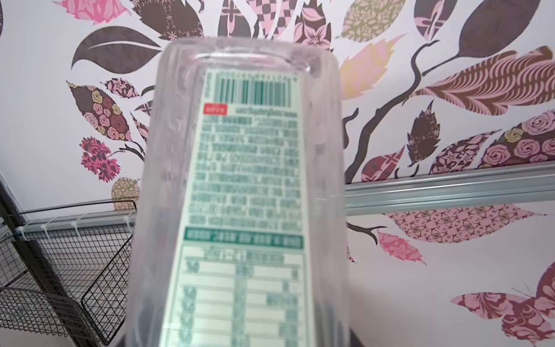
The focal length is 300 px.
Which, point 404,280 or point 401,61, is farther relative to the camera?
point 404,280

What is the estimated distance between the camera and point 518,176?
36.3cm

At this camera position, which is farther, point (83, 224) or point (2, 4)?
point (83, 224)

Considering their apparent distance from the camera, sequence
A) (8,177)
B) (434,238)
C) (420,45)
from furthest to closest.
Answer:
(8,177) > (434,238) > (420,45)

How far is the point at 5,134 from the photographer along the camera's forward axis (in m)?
0.515

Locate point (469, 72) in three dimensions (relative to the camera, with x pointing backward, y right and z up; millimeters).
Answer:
(-352, 208, 106)

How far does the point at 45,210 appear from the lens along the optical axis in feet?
1.926

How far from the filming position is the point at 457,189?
1.241 ft

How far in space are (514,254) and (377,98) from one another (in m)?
0.282

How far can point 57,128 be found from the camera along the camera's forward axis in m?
0.488

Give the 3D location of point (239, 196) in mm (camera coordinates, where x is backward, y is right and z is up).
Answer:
(-75, -10, -5)

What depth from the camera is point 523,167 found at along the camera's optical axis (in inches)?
14.60

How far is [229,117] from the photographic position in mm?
82

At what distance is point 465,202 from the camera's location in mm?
381

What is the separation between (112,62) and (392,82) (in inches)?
15.35

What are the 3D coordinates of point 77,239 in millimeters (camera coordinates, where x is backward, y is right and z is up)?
(-599, -427, -131)

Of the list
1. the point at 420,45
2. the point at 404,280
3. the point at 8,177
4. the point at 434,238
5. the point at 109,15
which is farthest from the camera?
the point at 8,177

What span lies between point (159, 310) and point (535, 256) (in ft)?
1.770

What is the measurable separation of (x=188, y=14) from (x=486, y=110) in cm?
37.3

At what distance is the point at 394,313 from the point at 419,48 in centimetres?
40.4

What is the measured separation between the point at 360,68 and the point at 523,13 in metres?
0.153

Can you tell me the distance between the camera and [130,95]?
0.434 m

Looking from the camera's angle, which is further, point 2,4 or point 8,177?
point 8,177
